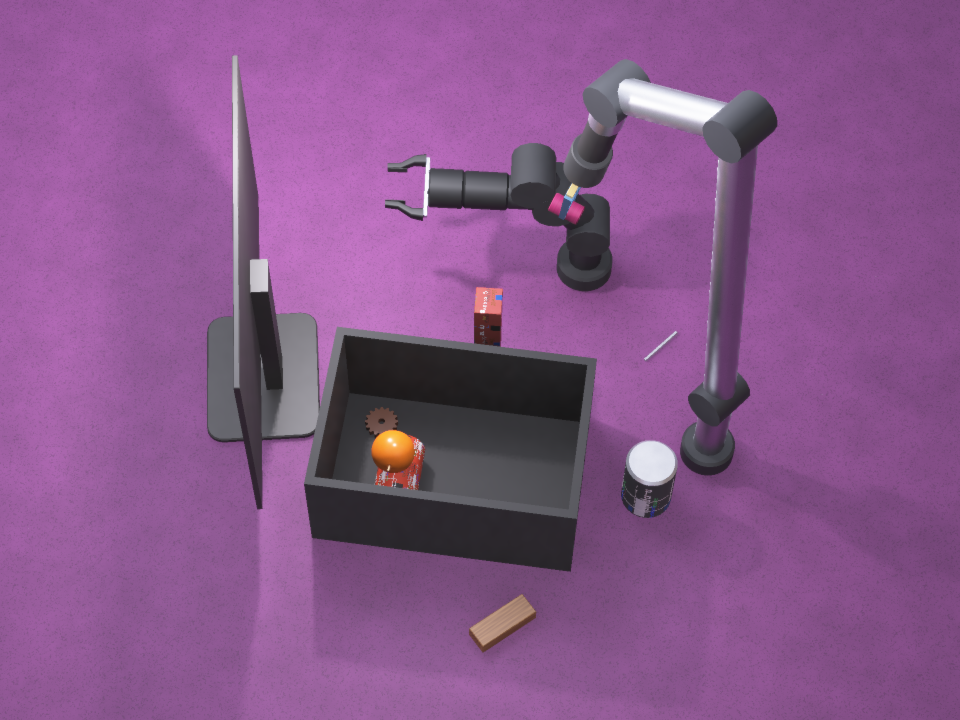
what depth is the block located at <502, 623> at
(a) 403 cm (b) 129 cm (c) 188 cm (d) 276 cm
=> d
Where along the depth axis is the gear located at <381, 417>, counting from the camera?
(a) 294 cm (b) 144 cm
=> a
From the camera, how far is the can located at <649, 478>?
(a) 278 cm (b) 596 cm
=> a
